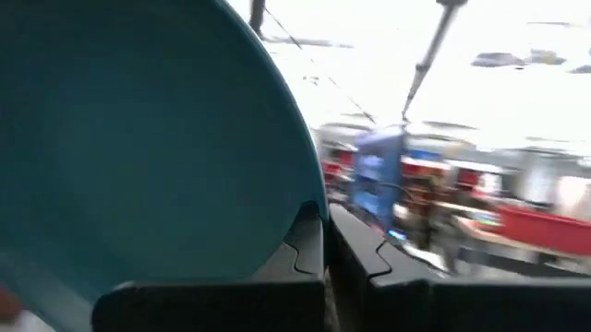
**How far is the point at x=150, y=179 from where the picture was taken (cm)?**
14.0 centimetres.

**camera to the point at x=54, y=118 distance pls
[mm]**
132 millimetres.

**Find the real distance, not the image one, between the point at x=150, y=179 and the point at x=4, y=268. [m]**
0.081 metres.

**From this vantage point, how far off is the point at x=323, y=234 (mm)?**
82 millimetres.

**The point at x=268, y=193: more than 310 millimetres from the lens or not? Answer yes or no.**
No.

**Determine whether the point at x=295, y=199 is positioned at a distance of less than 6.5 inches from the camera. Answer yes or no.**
Yes.

